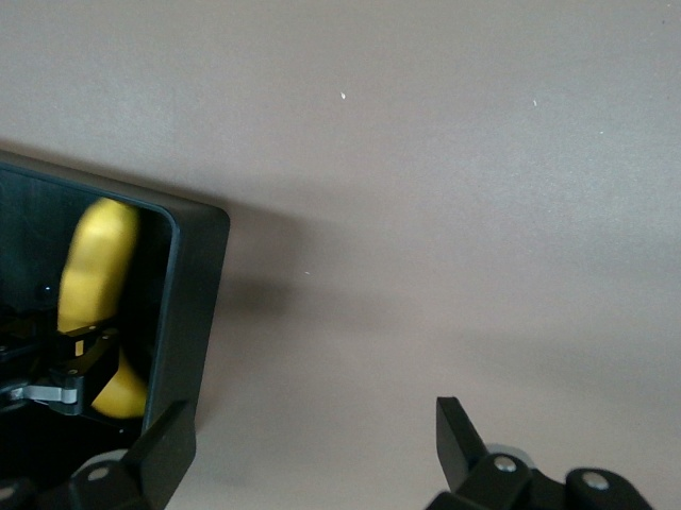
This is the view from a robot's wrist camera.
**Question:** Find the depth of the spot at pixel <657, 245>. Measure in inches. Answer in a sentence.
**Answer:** From where the picture was taken, the spot at pixel <657, 245> is about 11.4 in away.

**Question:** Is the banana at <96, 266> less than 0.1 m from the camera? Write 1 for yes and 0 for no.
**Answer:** 0

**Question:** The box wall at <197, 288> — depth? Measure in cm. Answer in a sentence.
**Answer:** The distance from the camera to the box wall at <197, 288> is 28.9 cm.

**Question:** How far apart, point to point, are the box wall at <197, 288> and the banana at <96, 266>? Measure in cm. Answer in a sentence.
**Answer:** The straight-line distance between the box wall at <197, 288> and the banana at <96, 266> is 8.0 cm.

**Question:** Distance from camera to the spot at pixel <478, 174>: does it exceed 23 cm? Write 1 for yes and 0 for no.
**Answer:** 1

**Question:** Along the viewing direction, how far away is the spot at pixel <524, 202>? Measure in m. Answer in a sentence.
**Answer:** Seen from the camera, the spot at pixel <524, 202> lies at a depth of 0.296 m.

